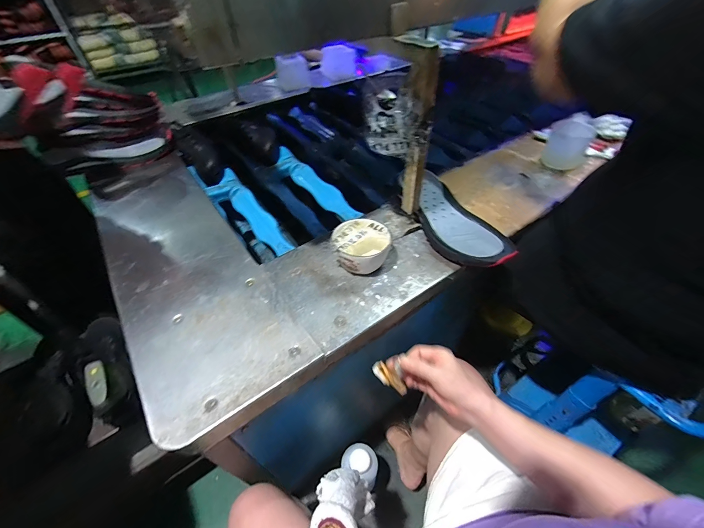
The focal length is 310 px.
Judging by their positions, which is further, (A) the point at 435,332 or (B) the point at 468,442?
(A) the point at 435,332

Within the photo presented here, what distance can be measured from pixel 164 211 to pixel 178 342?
0.399 m

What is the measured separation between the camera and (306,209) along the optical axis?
0.845 meters

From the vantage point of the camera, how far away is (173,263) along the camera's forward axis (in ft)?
2.046

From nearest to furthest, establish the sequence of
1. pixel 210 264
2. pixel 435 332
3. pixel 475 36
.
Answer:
pixel 210 264 → pixel 435 332 → pixel 475 36

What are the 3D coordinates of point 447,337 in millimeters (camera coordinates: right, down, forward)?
(365, 279, 1186)

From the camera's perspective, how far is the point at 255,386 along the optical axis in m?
0.436

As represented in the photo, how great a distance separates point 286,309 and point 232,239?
0.228 m

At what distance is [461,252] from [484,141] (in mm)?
774

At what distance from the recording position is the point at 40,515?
69.6cm

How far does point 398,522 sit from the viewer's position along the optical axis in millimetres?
874

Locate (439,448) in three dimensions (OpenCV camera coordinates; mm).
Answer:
(154, 324, 547)

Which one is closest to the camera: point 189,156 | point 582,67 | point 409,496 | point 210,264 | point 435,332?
point 582,67

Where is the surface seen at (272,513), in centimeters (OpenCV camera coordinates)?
(-13.1, 41.1, 51.4)

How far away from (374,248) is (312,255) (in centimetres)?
12.4

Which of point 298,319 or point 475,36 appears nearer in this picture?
point 298,319

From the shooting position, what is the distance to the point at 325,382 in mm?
879

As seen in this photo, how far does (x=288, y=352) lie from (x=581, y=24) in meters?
0.592

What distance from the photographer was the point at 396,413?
39.39 inches

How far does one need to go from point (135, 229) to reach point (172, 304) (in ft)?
0.877

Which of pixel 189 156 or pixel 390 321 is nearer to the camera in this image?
pixel 390 321

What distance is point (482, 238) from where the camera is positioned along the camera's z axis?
0.592 meters

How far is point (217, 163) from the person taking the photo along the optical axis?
38.48 inches
